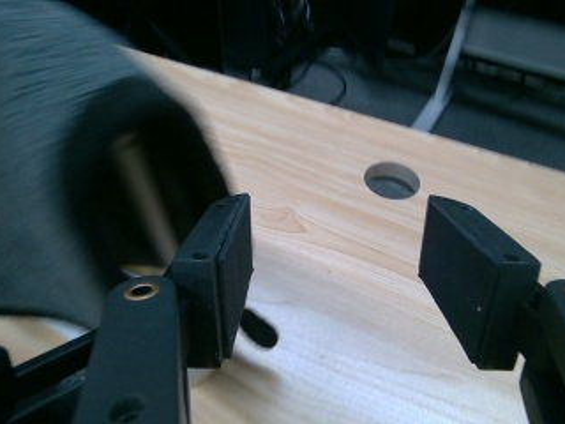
- the spot at pixel column 359, row 27 distance to camera: 1600 mm
- the spot at pixel column 429, row 249 z distance from camera: 100 mm
- deeper object, the spot at pixel column 479, row 258 vs the spot at pixel column 539, row 147: the spot at pixel column 539, row 147
- the spot at pixel column 246, row 115 or the spot at pixel column 518, row 209 farther away: the spot at pixel column 246, row 115
- the spot at pixel column 170, row 71 camera depth: 481 mm
- distance from the spot at pixel column 539, row 147 to the spot at pixel column 518, row 209: 1308 mm
- the spot at pixel column 170, row 71 to the spot at pixel column 429, row 249 dist: 458 mm
